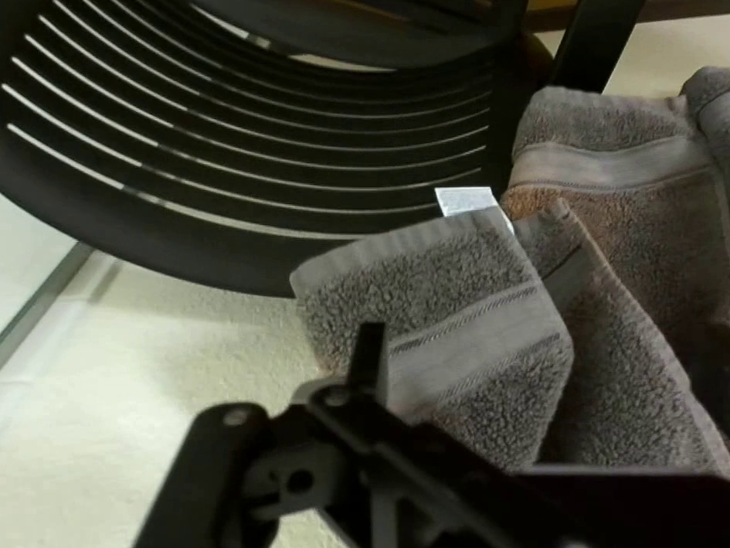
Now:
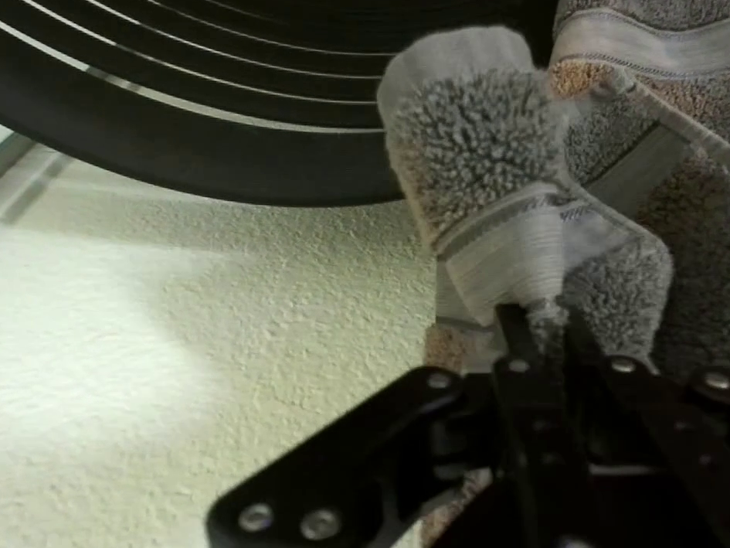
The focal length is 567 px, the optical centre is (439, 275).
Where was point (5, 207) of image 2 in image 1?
[90, 288]
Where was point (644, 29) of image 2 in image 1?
[583, 154]
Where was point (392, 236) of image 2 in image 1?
hidden
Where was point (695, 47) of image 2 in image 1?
[625, 164]
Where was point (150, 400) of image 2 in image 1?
hidden
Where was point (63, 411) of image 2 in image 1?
[146, 459]
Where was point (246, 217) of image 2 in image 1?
hidden
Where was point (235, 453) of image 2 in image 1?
hidden
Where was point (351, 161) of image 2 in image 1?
hidden
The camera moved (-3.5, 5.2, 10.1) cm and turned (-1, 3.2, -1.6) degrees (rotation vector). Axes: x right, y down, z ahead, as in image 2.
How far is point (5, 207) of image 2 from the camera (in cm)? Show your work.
Match in image 1: (90, 288)
Lens distortion: small
Without the rotation = (90, 288) rotated by (1, -3.2, 1.6) degrees = (45, 268)
Parallax in y = 268 - 207 = 61 px
Pixels from centre = 268 - 275 = -7 px
Depth = (focal length × move down - pixels from centre × move ahead) / parallax = (567 × 5.2 - (-7) × 10.1) / 61 = (2948.4 - (-70.7)) / 61 = 3019.1 / 61 = 49.5 cm
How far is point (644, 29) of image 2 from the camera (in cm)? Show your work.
Match in image 1: (583, 154)
Lens distortion: small
Without the rotation = (583, 154) rotated by (1, -3.2, 1.6) degrees = (554, 149)
Parallax in y = 149 - 29 = 120 px
Pixels from centre = 149 - 275 = -126 px
Depth = (focal length × move down - pixels from centre × move ahead) / parallax = (567 × 5.2 - (-126) × 10.1) / 120 = (2948.4 - (-1272.6)) / 120 = 4221 / 120 = 35.2 cm
